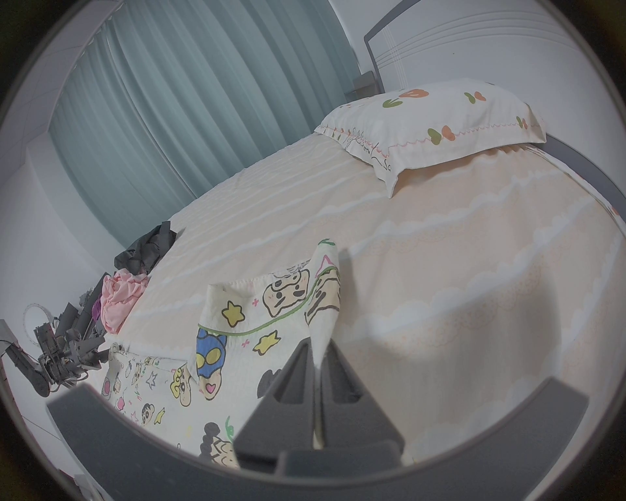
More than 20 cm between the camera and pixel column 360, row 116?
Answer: Yep
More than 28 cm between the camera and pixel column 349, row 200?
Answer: Nope
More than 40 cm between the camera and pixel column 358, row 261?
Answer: Nope
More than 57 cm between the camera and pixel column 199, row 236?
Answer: Nope
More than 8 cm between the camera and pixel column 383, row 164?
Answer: Yep
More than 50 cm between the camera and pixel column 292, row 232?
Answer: Nope
